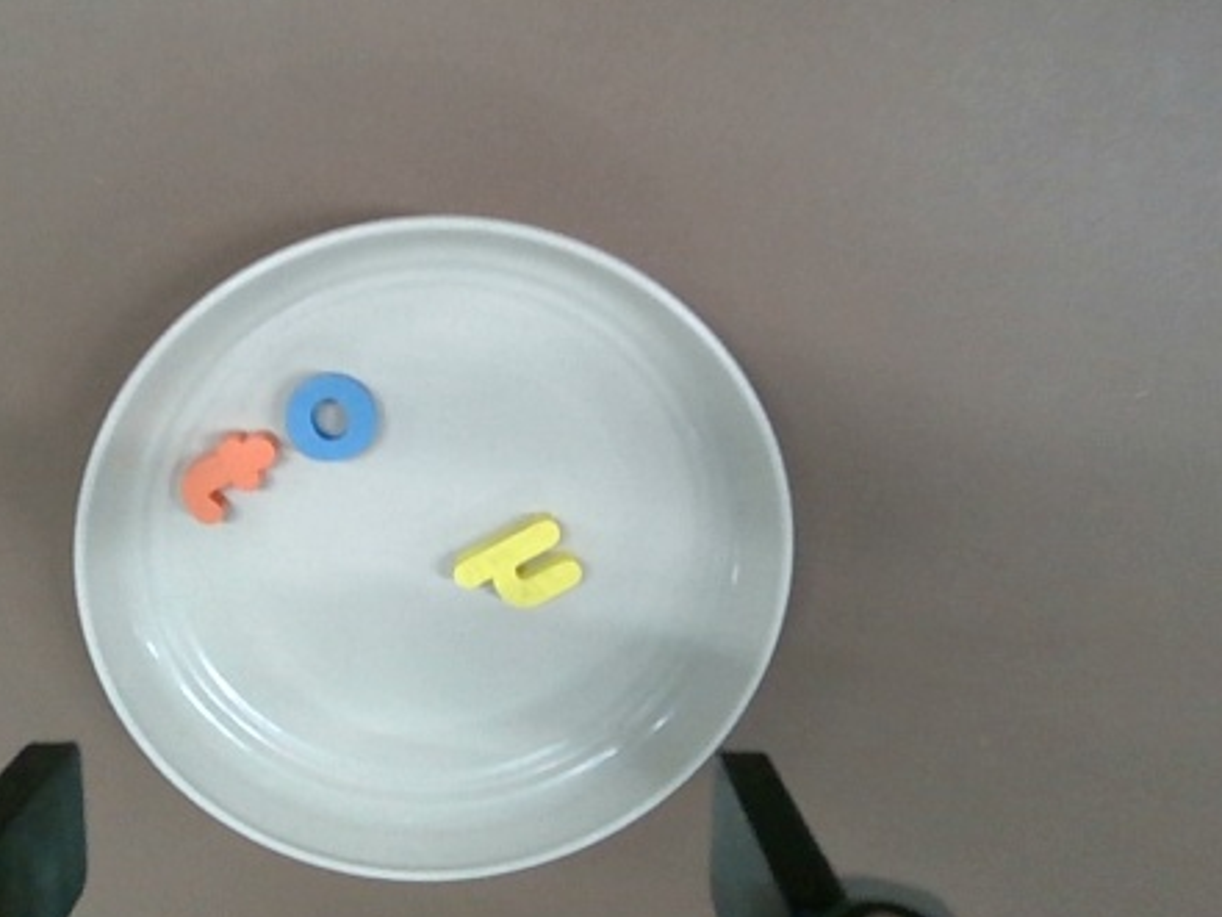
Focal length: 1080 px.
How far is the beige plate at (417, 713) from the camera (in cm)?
30.1
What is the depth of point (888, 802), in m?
0.35
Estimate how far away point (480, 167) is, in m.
0.29
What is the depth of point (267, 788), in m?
0.33
